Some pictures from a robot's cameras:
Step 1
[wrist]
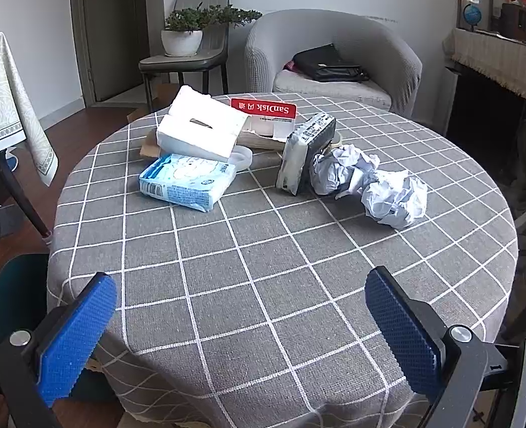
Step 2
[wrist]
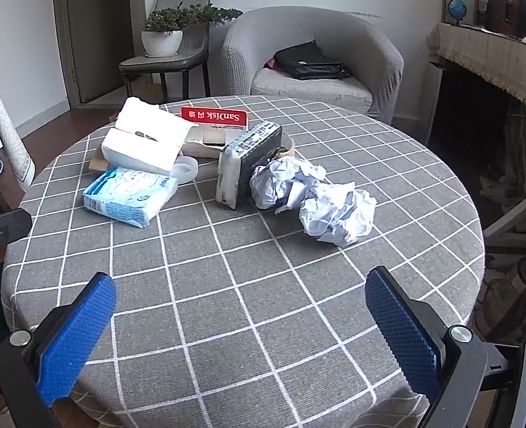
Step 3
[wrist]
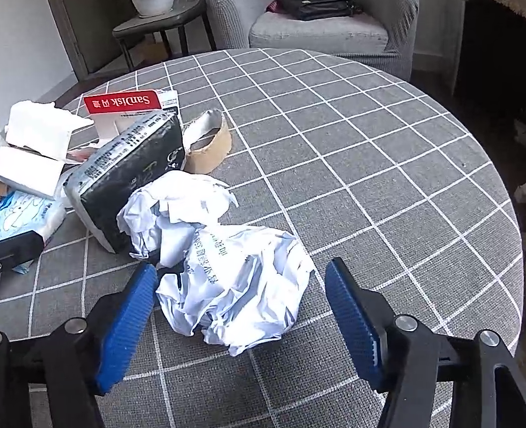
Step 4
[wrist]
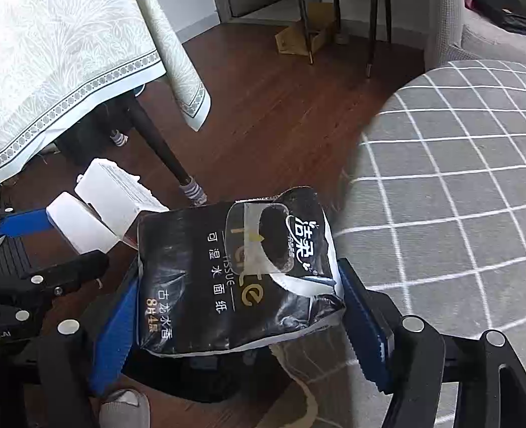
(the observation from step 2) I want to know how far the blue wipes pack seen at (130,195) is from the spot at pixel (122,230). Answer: 3.1 cm
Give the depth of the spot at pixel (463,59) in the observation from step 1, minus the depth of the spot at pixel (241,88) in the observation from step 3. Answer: 88.7 cm
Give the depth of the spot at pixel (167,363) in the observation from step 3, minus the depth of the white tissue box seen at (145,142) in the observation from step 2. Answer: -15.0 cm
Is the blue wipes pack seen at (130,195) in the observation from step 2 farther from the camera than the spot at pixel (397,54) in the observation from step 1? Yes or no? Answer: no
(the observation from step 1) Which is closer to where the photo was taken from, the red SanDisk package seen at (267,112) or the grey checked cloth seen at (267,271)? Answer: the grey checked cloth
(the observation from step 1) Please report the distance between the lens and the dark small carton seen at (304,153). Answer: 23.6 cm
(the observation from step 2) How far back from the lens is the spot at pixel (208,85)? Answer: 168.4 cm
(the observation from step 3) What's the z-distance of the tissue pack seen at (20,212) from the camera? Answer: 17.3 cm
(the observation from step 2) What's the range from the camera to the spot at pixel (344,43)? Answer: 127.9 cm
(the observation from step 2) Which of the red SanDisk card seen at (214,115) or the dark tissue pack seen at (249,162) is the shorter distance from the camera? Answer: the dark tissue pack
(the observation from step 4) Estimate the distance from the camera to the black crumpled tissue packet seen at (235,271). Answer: 10.4 cm
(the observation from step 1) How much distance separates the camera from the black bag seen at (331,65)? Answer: 124.9 cm
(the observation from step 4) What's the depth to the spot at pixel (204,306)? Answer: 10.0 cm
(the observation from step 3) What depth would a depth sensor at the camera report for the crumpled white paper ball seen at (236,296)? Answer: 10.7 cm
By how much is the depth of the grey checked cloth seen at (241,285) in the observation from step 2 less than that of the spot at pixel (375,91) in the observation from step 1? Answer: 92.8 cm
